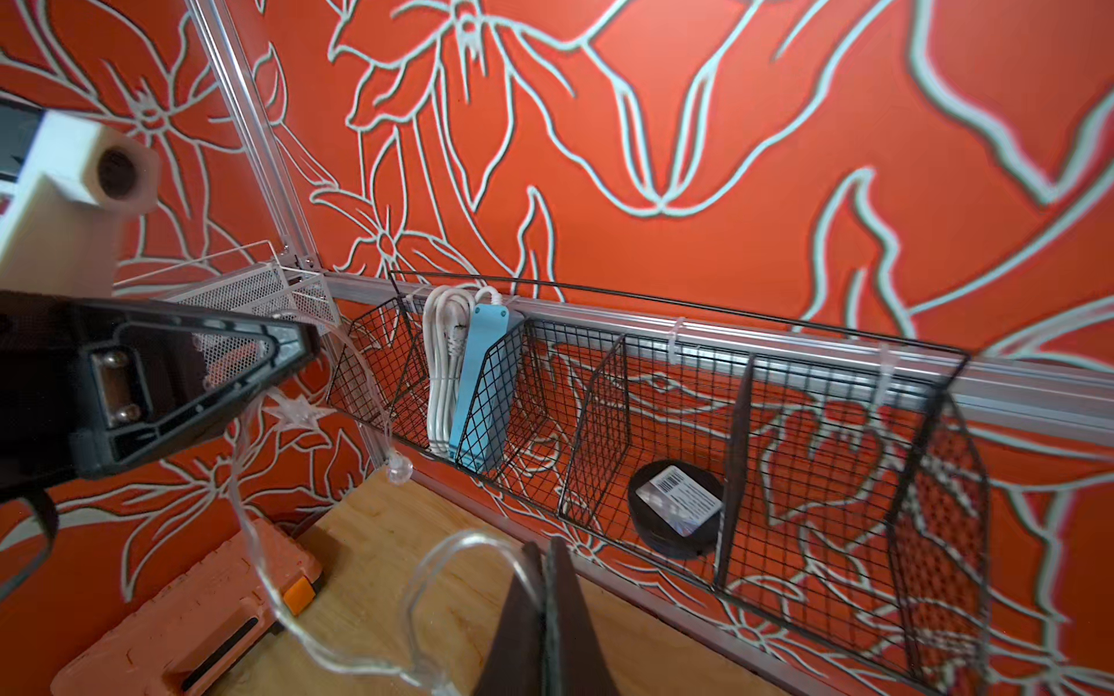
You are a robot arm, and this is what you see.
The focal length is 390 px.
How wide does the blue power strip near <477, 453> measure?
5.8 cm or so.

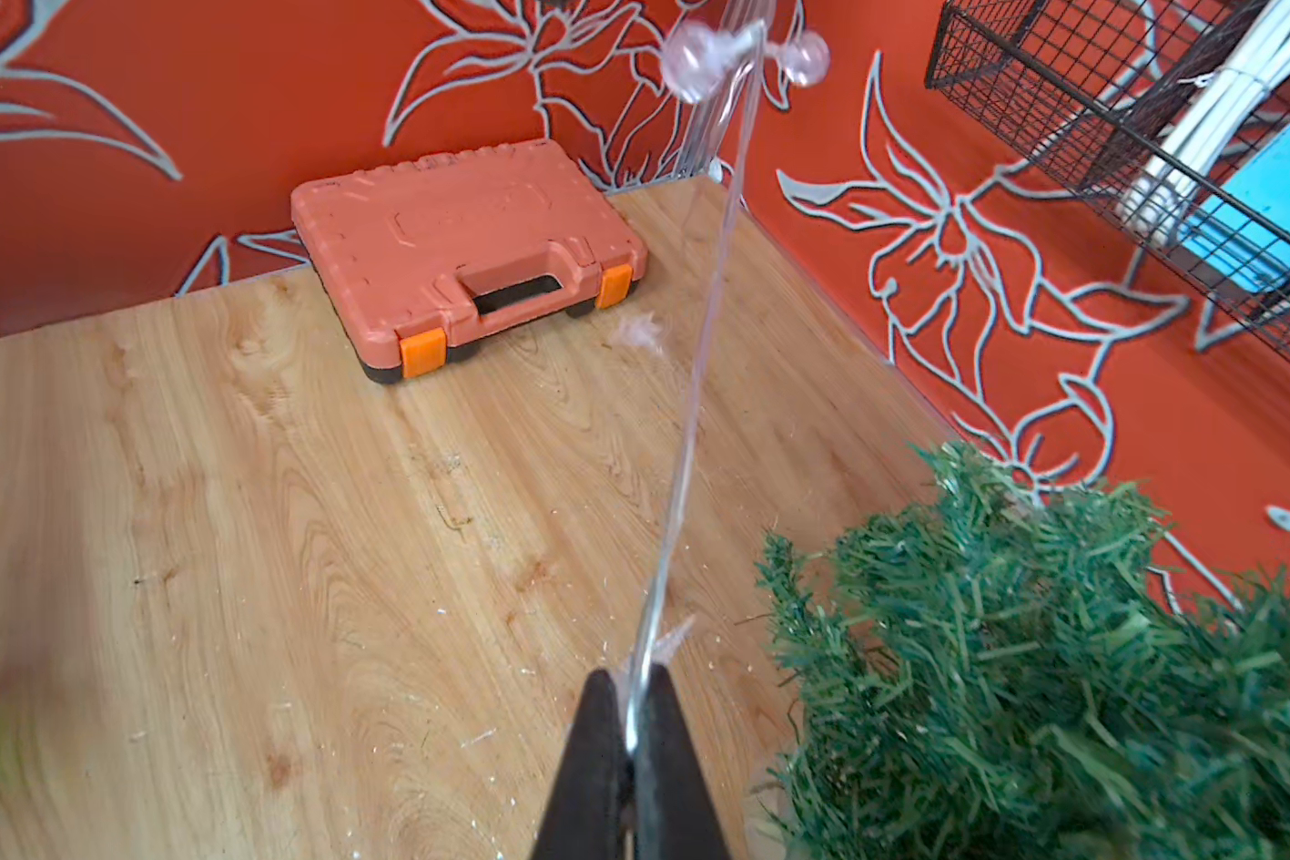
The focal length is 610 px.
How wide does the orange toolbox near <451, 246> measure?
26.4 cm or so.

